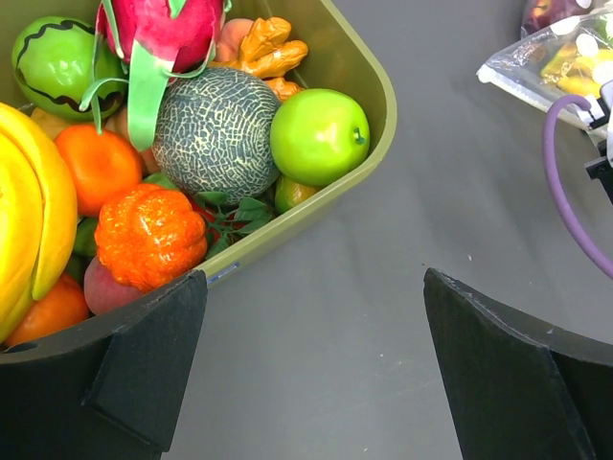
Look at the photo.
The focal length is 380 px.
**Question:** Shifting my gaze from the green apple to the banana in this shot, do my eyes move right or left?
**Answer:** left

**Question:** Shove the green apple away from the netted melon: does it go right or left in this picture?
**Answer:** right

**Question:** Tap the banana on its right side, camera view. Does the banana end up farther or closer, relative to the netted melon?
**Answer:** farther

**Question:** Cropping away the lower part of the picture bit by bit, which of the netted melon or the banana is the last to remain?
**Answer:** the netted melon

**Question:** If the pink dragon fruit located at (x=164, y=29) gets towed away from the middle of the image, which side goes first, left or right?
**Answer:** left

